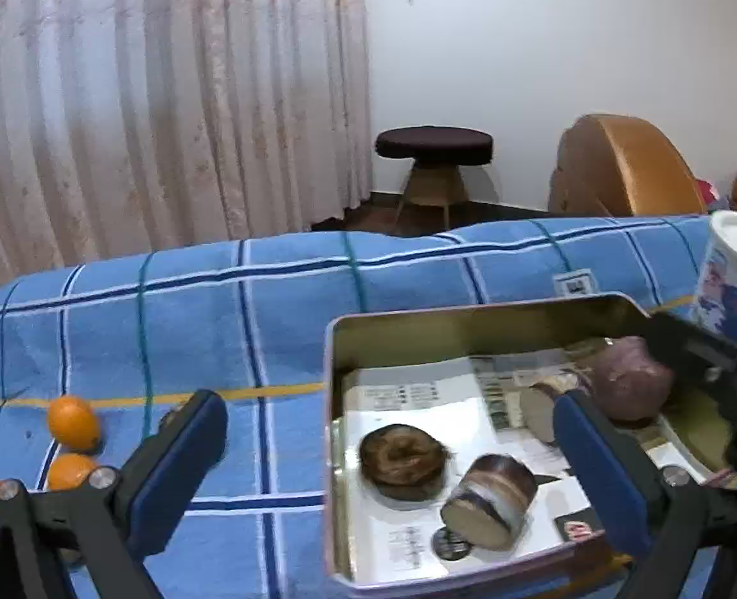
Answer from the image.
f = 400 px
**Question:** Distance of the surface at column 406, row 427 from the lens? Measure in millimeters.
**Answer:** 184 millimeters

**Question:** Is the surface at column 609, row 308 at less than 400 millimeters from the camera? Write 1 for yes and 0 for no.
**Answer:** 1

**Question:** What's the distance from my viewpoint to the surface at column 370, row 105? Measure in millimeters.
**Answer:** 2243 millimeters

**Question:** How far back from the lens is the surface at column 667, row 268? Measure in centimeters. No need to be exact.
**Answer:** 27 centimeters

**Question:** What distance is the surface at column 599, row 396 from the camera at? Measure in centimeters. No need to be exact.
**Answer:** 19 centimeters

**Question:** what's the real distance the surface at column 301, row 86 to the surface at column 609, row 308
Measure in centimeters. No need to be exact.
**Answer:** 181 centimeters

